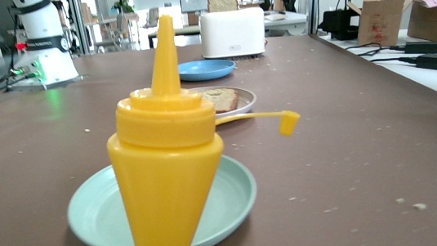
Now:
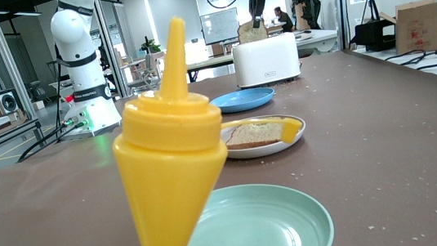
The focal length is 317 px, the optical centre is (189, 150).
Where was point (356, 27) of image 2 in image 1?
[325, 13]
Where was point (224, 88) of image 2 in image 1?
[188, 57]
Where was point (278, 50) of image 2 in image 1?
[246, 25]
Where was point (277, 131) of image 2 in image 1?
[227, 103]
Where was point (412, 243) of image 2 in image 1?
[323, 215]
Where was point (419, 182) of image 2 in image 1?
[344, 162]
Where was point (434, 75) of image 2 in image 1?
[384, 69]
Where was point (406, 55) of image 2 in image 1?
[364, 46]
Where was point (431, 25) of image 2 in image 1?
[391, 21]
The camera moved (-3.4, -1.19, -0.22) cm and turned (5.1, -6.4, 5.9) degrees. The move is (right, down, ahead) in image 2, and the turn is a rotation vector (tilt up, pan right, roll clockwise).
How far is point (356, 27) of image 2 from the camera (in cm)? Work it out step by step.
Same point in image 1: (325, 13)
Lens distortion: small
With the camera's turn undone = (325, 13) rotated by (-5.1, 6.4, -5.9) degrees = (349, 24)
Disparity in x = 349 - 356 = -7 px, too small to triangulate
Depth by eye ≈ 138.8 cm
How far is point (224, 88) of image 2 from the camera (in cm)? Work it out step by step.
Same point in image 1: (188, 57)
Lens distortion: small
With the camera's turn undone = (188, 57) rotated by (-5.1, 6.4, -5.9) degrees = (215, 85)
Disparity in x = 215 - 224 = -9 px, too small to triangulate
Depth by eye ≈ 131.3 cm
